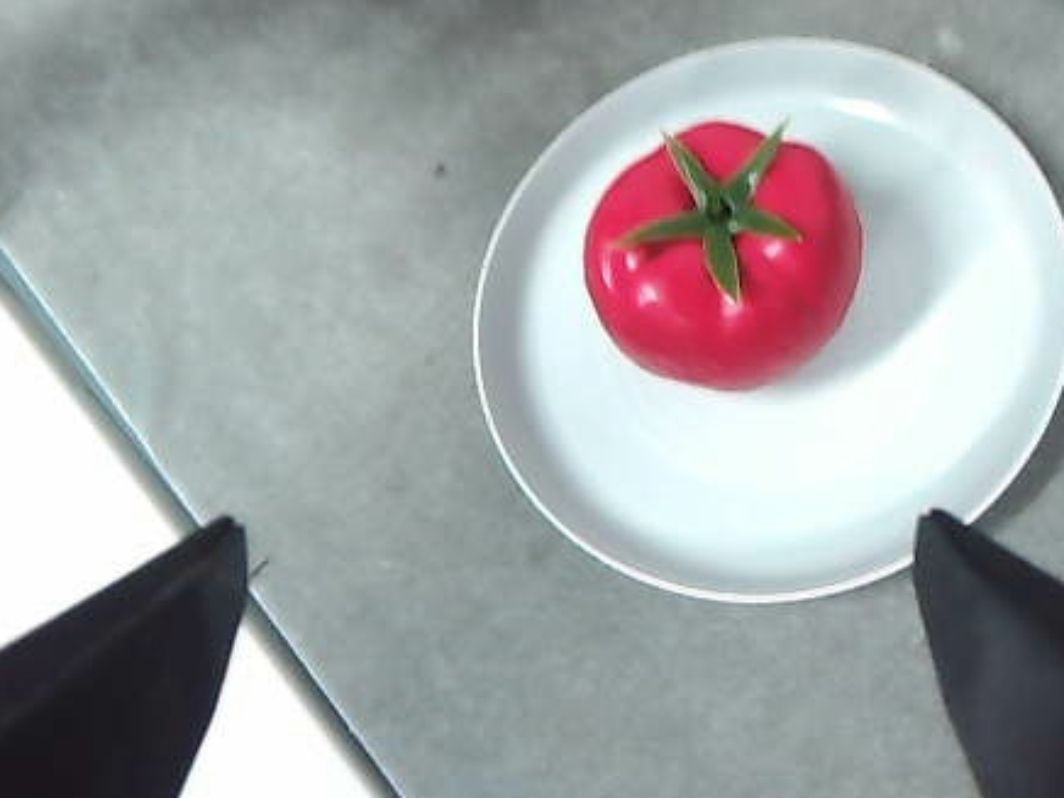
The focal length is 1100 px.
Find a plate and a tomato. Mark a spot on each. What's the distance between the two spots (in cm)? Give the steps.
Plate: at (952, 411), depth ≈ 32.5 cm
Tomato: at (726, 262), depth ≈ 29.9 cm
Difference across the image ≈ 8.2 cm
Depth difference = 32.5 - 29.9 = 2.6 cm
Straight-line distance = √(difference across the image² + depth difference²) = √(8.2² + 2.6²) = 8.6 cm
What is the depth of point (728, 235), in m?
0.301
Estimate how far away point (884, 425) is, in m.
0.330
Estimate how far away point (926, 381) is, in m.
0.331
